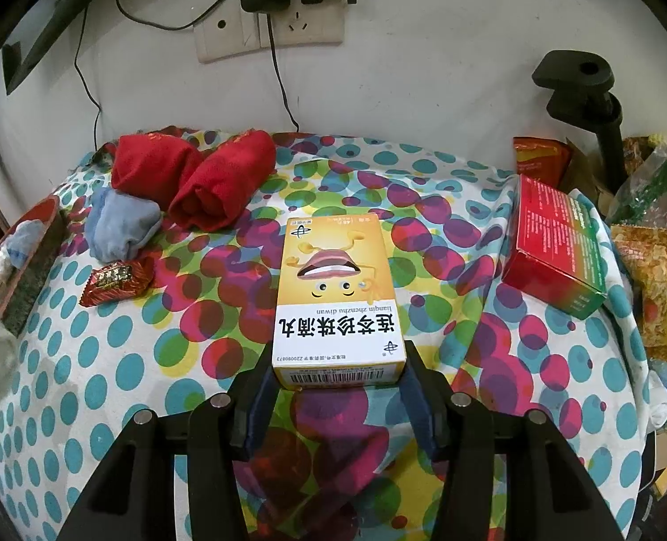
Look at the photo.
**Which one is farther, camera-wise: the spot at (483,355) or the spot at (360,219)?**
the spot at (360,219)

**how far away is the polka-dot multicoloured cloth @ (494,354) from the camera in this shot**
11.9 cm

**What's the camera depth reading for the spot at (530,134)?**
20.6 cm

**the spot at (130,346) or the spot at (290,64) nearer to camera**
the spot at (130,346)

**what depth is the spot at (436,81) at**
20.4 cm

